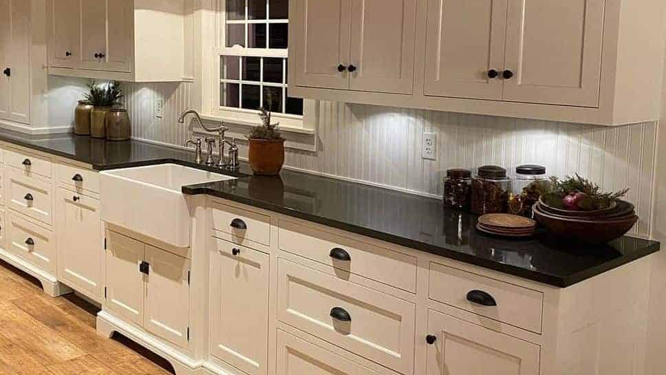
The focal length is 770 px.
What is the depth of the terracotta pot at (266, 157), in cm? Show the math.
Endpoints: (266, 138), (266, 176)
Physical size ≈ 18.0 cm
Size in the image = 176 − 138 = 38 px
Depth = focal length × physical size ÷ size in the image = 770 × 18.0 ÷ 38 = 364.7 cm
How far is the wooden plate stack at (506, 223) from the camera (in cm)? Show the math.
Endpoints: (476, 223), (536, 226)
Physical size ≈ 20.0 cm
Size in the image = √((536 − 476)² + (226 − 223)²) = 60 px
Depth = focal length × physical size ÷ size in the image = 770 × 20.0 ÷ 60 = 256.7 cm
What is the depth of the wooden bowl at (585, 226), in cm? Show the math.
Endpoints: (533, 218), (638, 219)
Physical size ≈ 32.9 cm
Size in the image = √((638 − 533)² + (219 − 218)²) = 105 px
Depth = focal length × physical size ÷ size in the image = 770 × 32.9 ÷ 105 = 241.3 cm
